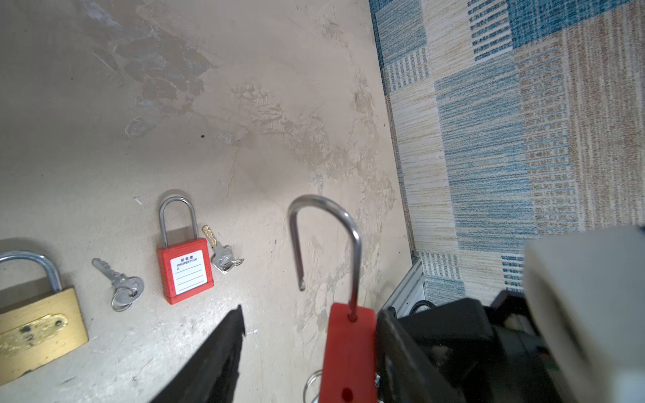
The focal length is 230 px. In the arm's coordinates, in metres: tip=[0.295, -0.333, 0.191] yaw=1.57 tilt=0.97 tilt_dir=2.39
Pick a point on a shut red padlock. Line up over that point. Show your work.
Shut red padlock: at (186, 272)
Spot straight below the gripper: (183, 280)
Error right in the picture ≈ 0.002 m
Error up in the picture ≈ 0.007 m
Picture right, in the arm's axes = (cos(yaw), sin(yaw)) = (cos(1.57), sin(1.57)) = (0.001, 1.000)
Picture up, in the arm's axes = (-sin(yaw), cos(yaw)) = (-1.000, 0.001)
Move = error right × picture right + error up × picture up = 0.002 × (0.001, 1.000) + 0.007 × (-1.000, 0.001) = (-0.007, 0.002) m
New position = tip + move = (0.295, -0.333) + (-0.007, 0.002) = (0.288, -0.331) m
Length of the move = √((-0.007)² + 0.002²) = 0.007 m
Lined up to begin with (within 0.02 m)? 0.007 < 0.02, so yes
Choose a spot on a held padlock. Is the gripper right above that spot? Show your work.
Held padlock: at (348, 352)
Spot straight below the gripper: (183, 280)
Error right in the picture ≈ 0.011 m
Error up in the picture ≈ -0.009 m
Picture right, in the arm's axes = (cos(yaw), sin(yaw)) = (cos(1.57), sin(1.57)) = (0.001, 1.000)
Picture up, in the arm's axes = (-sin(yaw), cos(yaw)) = (-1.000, 0.001)
Move = error right × picture right + error up × picture up = 0.011 × (0.001, 1.000) + (-0.009) × (-1.000, 0.001) = (0.009, 0.011) m
New position = tip + move = (0.295, -0.333) + (0.009, 0.011) = (0.304, -0.322) m
Length of the move = √(0.009² + 0.011²) = 0.014 m
Lined up (within 0.02 m)? 0.014 < 0.02, so yes
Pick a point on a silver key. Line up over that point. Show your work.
Silver key: at (118, 282)
Spot straight below the gripper: (183, 280)
Error right in the picture ≈ -0.043 m
Error up in the picture ≈ 0.002 m
Picture right, in the arm's axes = (cos(yaw), sin(yaw)) = (cos(1.57), sin(1.57)) = (0.001, 1.000)
Picture up, in the arm's axes = (-sin(yaw), cos(yaw)) = (-1.000, 0.001)
Move = error right × picture right + error up × picture up = -0.043 × (0.001, 1.000) + 0.002 × (-1.000, 0.001) = (-0.002, -0.043) m
New position = tip + move = (0.295, -0.333) + (-0.002, -0.043) = (0.293, -0.376) m
Length of the move = √((-0.002)² + (-0.043)²) = 0.043 m
Lined up to begin with (within 0.02 m)? 0.043 ≥ 0.02, so no
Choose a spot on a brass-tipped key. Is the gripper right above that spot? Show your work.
Brass-tipped key: at (220, 251)
Spot straight below the gripper: (183, 280)
Error right in the picture ≈ 0.040 m
Error up in the picture ≈ 0.022 m
Picture right, in the arm's axes = (cos(yaw), sin(yaw)) = (cos(1.57), sin(1.57)) = (0.001, 1.000)
Picture up, in the arm's axes = (-sin(yaw), cos(yaw)) = (-1.000, 0.001)
Move = error right × picture right + error up × picture up = 0.040 × (0.001, 1.000) + 0.022 × (-1.000, 0.001) = (-0.022, 0.040) m
New position = tip + move = (0.295, -0.333) + (-0.022, 0.040) = (0.273, -0.293) m
Length of the move = √((-0.022)² + 0.040²) = 0.046 m
Lined up (within 0.02 m)? 0.046 ≥ 0.02, so no
